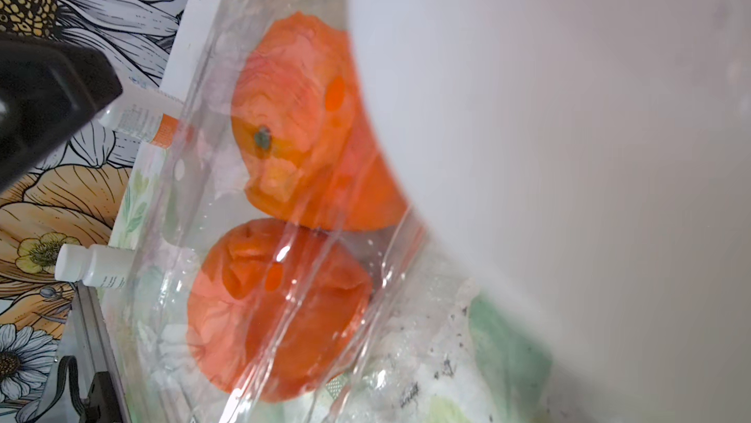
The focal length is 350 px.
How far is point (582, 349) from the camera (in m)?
0.110
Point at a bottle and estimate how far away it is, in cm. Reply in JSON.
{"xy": [98, 264], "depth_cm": 29.9}
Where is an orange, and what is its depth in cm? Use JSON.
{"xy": [319, 178], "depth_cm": 13.1}
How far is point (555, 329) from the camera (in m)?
0.115
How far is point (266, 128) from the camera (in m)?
0.137
